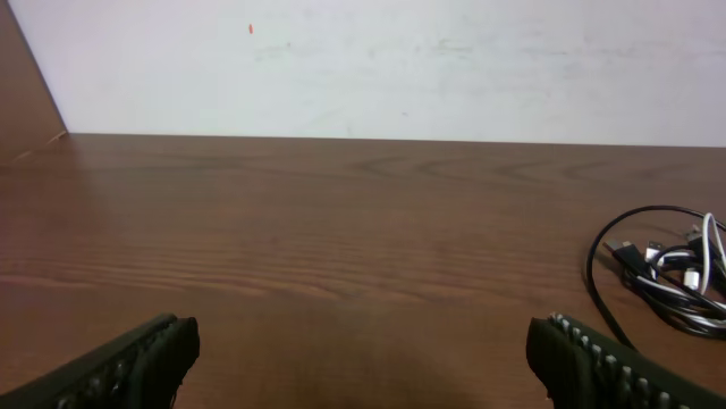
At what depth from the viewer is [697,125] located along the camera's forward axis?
0.575 metres

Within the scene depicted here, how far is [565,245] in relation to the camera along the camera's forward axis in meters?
0.379

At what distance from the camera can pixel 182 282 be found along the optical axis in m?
0.332

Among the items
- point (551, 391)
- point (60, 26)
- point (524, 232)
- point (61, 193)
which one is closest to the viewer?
point (551, 391)

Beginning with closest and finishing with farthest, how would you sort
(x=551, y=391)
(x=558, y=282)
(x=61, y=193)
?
(x=551, y=391)
(x=558, y=282)
(x=61, y=193)

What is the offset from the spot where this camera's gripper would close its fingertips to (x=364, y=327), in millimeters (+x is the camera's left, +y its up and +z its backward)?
(0, -63, -196)

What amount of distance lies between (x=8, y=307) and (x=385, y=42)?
51.2 centimetres

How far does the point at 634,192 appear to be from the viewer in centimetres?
47.0

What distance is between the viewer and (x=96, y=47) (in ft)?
1.825

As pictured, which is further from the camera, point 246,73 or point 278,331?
point 246,73

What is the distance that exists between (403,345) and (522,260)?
15.8cm

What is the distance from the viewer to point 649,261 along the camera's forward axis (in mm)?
323

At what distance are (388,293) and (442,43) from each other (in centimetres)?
38.5

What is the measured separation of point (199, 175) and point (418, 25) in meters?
0.371

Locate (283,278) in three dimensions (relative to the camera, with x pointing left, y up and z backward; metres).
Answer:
(0.076, -0.067, -0.337)

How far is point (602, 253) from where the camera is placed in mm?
369

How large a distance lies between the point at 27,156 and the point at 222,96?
0.306m

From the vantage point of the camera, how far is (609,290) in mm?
327

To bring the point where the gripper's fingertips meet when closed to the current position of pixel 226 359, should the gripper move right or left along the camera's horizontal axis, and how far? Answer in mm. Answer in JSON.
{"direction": "left", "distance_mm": 101}

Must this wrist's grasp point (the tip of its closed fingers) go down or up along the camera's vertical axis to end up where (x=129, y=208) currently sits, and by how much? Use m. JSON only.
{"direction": "up", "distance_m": 0.030}

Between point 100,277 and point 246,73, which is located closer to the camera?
point 100,277

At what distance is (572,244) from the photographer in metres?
0.381

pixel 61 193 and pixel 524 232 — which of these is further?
pixel 61 193

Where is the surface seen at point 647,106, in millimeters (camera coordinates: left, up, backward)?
(-434, 152, -563)

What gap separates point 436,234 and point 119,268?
0.314m

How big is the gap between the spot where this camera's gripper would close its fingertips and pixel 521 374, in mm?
215

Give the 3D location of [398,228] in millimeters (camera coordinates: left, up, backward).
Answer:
(-35, -26, -402)
